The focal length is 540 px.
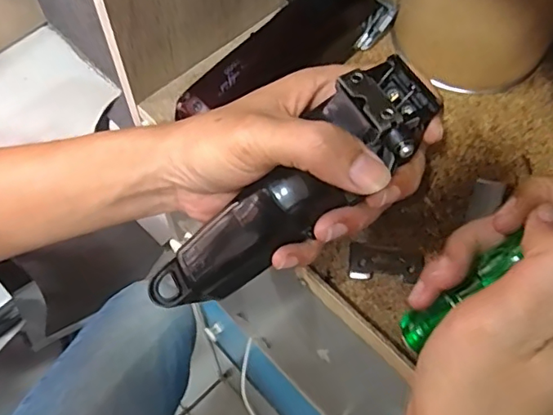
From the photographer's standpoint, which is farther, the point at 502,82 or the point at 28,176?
the point at 502,82

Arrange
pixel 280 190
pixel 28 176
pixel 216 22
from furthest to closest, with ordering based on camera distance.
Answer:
pixel 216 22, pixel 28 176, pixel 280 190

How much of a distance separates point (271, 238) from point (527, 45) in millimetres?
202

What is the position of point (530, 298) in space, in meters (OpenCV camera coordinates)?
(0.087, 0.032, 0.190)

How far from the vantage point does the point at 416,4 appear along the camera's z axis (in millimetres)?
348

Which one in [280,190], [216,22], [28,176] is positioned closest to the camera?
[280,190]

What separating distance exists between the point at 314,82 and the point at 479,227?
10.6 centimetres

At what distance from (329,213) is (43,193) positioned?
0.17m

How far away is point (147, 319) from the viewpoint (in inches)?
26.10

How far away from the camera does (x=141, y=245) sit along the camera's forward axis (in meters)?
1.08

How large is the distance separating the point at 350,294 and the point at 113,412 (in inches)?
15.13

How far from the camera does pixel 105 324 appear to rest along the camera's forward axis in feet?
2.16

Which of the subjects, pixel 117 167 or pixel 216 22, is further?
pixel 216 22

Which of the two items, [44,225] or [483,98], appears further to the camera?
[483,98]

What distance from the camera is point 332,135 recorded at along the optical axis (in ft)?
0.76

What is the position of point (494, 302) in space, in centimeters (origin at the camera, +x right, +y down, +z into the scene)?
(7.7, 3.4, 19.7)

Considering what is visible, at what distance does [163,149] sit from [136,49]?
0.08 meters

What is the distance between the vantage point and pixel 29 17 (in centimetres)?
148.4

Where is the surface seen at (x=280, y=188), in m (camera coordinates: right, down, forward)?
(0.002, -0.010, 0.278)

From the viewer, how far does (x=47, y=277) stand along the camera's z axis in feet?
3.39

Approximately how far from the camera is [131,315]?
669mm

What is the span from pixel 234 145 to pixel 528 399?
156 mm

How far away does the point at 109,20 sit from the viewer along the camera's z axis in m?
0.30
